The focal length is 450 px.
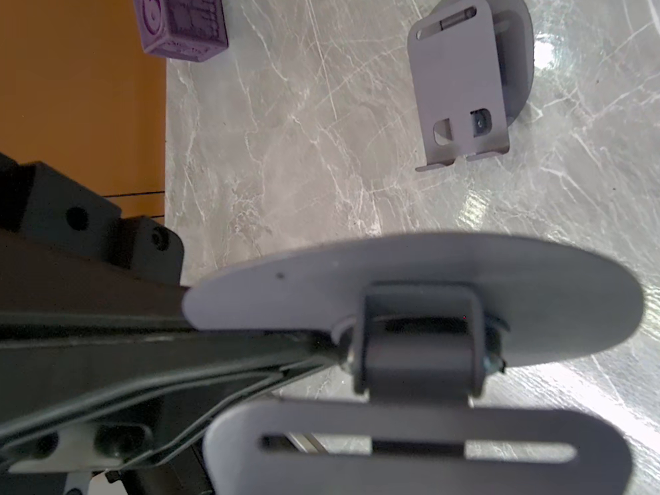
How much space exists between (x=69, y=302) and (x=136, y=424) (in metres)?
0.042

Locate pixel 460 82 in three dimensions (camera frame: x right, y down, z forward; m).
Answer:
(0.078, -0.090, 0.260)

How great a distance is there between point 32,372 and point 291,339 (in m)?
0.048

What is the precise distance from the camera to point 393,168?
13.17 inches

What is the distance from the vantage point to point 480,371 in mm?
67

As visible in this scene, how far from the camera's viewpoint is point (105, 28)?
1.905ft

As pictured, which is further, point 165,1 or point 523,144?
point 165,1

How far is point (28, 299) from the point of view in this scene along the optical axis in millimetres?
103

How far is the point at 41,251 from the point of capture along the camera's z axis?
0.354ft

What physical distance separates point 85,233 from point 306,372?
85mm

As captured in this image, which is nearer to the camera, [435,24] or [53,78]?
[435,24]

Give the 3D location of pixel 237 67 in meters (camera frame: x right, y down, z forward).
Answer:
(-0.080, -0.156, 0.458)

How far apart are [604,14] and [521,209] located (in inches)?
4.10

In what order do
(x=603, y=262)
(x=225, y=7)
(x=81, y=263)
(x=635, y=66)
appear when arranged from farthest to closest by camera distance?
1. (x=225, y=7)
2. (x=635, y=66)
3. (x=81, y=263)
4. (x=603, y=262)

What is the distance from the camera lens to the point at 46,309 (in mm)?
101

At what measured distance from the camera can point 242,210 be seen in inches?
19.40

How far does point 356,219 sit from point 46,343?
11.27 inches

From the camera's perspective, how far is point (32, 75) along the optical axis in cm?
56.5

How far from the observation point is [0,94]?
0.560 meters

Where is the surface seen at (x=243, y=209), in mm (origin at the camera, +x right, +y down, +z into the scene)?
(-82, -35, 493)

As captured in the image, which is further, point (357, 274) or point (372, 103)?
point (372, 103)

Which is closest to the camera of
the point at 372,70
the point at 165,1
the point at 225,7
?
the point at 372,70

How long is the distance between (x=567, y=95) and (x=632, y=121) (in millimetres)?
38
